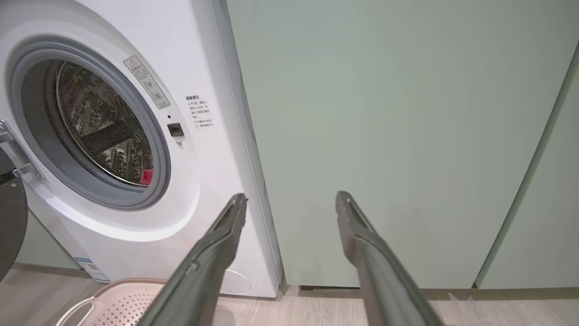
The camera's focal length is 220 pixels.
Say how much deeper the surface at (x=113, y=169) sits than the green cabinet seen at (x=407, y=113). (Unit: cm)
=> Around 29.2 cm.
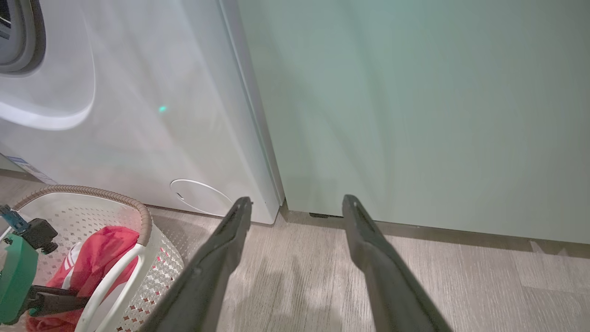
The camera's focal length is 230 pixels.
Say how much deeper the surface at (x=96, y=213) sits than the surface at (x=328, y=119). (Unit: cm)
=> Around 18.7 cm.
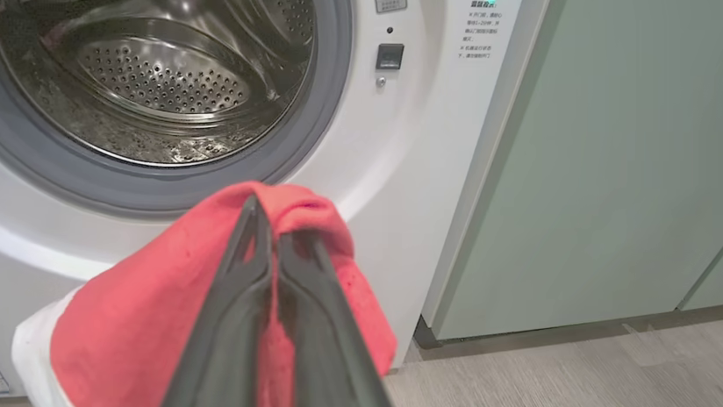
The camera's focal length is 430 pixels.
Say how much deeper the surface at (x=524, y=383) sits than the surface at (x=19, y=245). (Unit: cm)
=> Around 33.8 cm.
